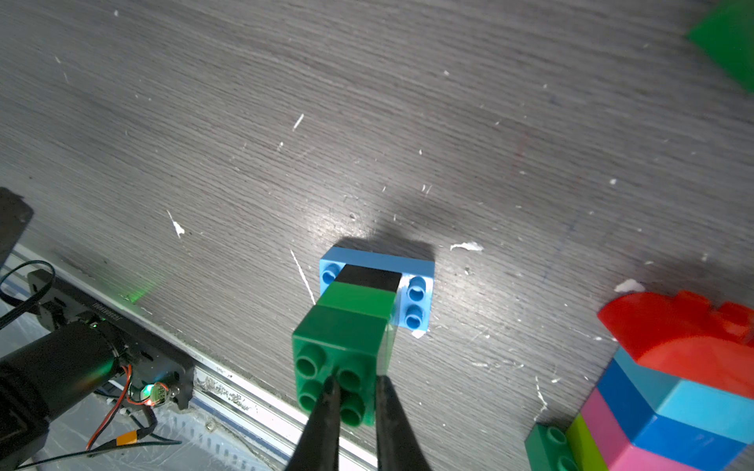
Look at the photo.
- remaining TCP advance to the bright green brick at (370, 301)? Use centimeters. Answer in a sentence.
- The along-axis distance from the fingertips to the bright green brick at (370, 301) works out to 2.7 cm.
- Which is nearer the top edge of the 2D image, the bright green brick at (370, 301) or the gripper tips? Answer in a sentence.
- The bright green brick at (370, 301) is closer to the top edge than the gripper tips.
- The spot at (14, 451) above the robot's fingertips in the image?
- No.
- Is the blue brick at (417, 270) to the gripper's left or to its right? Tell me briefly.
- The blue brick at (417, 270) lies to the gripper's right.
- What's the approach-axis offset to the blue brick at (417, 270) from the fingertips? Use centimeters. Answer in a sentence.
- In the gripper's forward direction, the gap from the tips to the blue brick at (417, 270) measures 5.4 cm.
